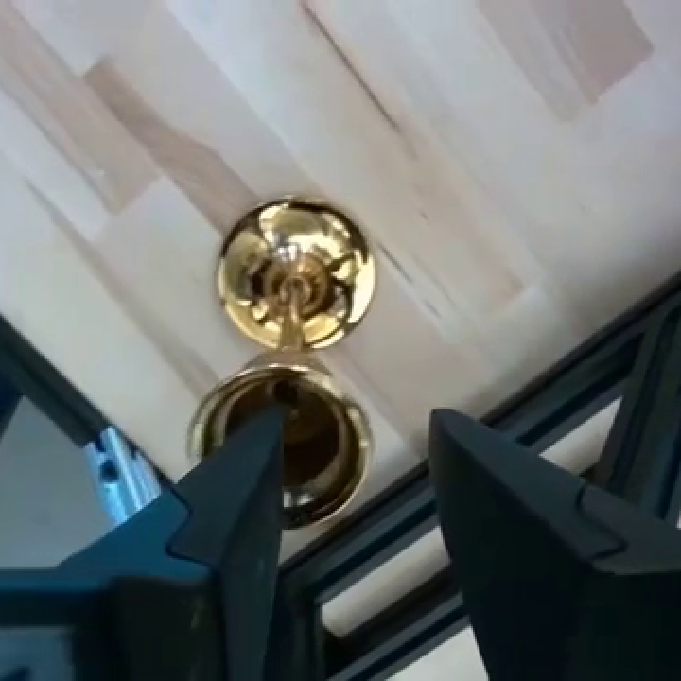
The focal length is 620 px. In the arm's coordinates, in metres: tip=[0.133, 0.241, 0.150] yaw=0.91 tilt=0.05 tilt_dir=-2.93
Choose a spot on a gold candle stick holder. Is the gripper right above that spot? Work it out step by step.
Gold candle stick holder: pixel (297, 275)
Spot straight below the gripper: (352, 264)
Offset right in the picture ≈ -0.022 m
Offset up in the picture ≈ -0.004 m
Picture right, in the arm's axes = (cos(yaw), sin(yaw)) = (cos(0.91), sin(0.91)) = (0.614, 0.790)
Picture up, in the arm's axes = (-sin(yaw), cos(yaw)) = (-0.790, 0.614)
Move = offset right × picture right + offset up × picture up = -0.022 × (0.614, 0.790) + (-0.004) × (-0.790, 0.614) = (-0.010, -0.020) m
Goal = tip + move = (0.133, 0.241) + (-0.010, -0.020) = (0.123, 0.221) m
Distance to move = √((-0.010)² + (-0.020)²) = 0.022 m
Lined up (within 0.02 m)? 0.022 ≥ 0.02, so no
